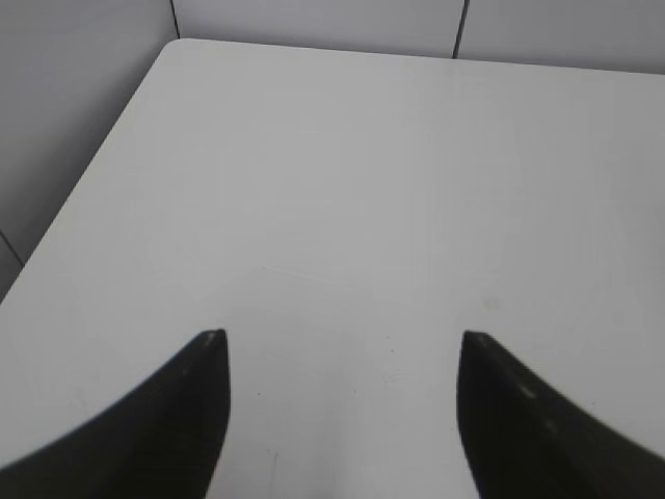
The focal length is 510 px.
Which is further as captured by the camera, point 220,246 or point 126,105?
point 126,105

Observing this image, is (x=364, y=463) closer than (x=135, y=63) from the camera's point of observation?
Yes

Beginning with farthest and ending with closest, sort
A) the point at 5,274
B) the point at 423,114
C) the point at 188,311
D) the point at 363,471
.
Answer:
the point at 423,114
the point at 5,274
the point at 188,311
the point at 363,471

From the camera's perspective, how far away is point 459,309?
0.41m

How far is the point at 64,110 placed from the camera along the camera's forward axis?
51.8 centimetres

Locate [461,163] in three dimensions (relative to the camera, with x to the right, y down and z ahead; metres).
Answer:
(0.135, -0.072, 0.533)

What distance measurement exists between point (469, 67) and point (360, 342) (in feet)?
1.40

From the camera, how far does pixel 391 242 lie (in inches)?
18.01

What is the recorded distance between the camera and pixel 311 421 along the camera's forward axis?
1.133 feet

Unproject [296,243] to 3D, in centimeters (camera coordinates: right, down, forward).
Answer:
(-3.2, 1.0, 45.2)

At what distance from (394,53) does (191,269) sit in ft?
1.42

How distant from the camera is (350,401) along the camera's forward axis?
357 mm

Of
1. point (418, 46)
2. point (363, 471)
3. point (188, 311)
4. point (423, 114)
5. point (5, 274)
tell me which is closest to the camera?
point (363, 471)

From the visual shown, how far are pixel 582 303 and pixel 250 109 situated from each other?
1.285 ft

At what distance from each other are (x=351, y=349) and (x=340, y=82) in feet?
1.19

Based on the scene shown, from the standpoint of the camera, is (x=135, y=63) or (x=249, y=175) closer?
(x=249, y=175)

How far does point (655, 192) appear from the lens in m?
0.51

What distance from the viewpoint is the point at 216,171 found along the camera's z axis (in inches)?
20.12

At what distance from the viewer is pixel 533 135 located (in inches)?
22.34

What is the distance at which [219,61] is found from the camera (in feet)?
2.13

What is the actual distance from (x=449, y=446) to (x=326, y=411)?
0.09 metres

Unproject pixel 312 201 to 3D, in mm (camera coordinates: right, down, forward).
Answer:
(-19, -30, 487)

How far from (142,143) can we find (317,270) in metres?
0.24
